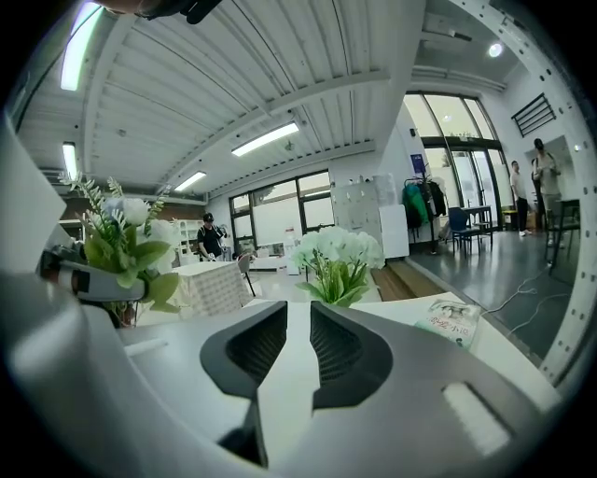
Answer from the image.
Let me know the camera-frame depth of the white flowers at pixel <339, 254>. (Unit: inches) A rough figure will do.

approx. 7 in

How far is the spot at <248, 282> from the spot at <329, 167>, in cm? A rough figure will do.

approx. 307 cm

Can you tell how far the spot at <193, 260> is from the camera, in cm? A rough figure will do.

approx. 378 cm

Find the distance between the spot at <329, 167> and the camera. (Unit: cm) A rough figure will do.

approx. 317 cm

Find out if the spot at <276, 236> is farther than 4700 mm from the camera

nope

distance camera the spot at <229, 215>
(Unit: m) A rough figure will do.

approx. 4.05 m

